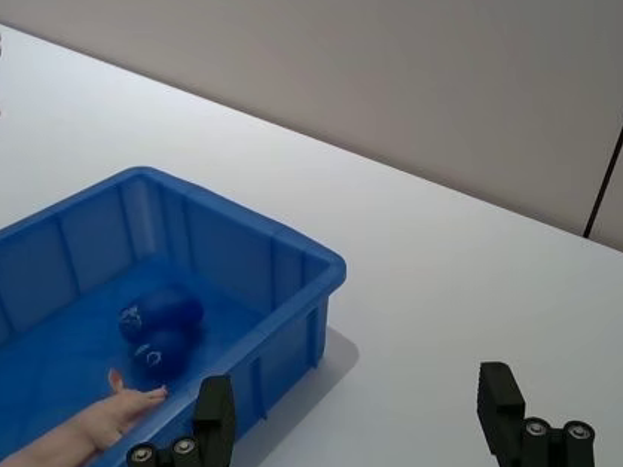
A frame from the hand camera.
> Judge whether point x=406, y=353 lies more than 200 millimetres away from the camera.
yes
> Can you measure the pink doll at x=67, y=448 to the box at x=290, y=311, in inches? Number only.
4.8
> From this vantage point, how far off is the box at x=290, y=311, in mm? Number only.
296
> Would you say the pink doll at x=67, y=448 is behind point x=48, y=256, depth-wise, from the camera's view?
no
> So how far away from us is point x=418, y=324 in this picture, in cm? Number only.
38.8
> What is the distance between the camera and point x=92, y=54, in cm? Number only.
78.5
